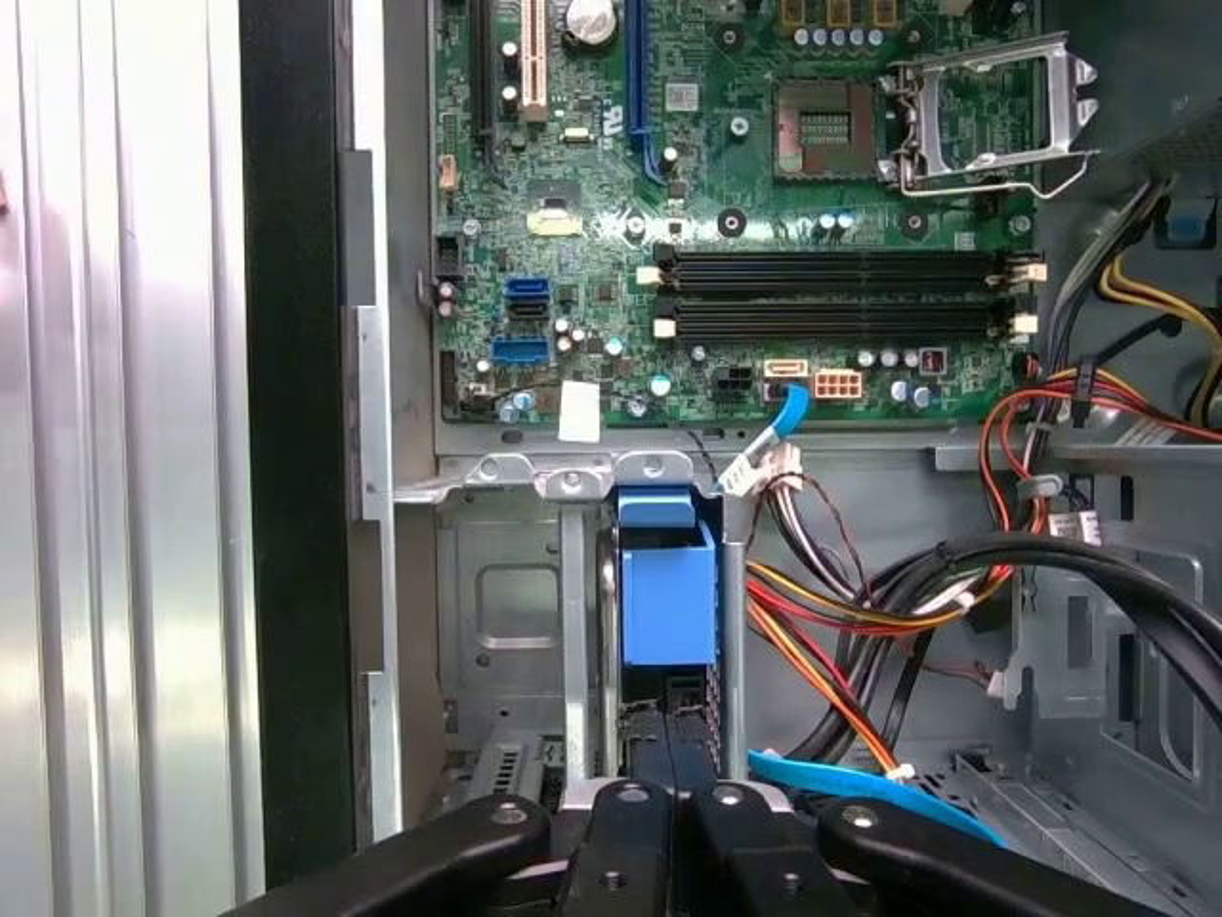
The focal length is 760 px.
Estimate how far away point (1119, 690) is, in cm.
31.7
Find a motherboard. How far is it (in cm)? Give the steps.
Pixel: (676, 224)
Edges: (438, 213), (1033, 213)
Span in the image = 1033 - 438 = 595 px
True span ~ 24.3 cm
Depth = focal length * true span / span in the image = 760 * 24.3 / 595 = 31.0 cm
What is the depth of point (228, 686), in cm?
32.4
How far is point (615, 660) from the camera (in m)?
0.174
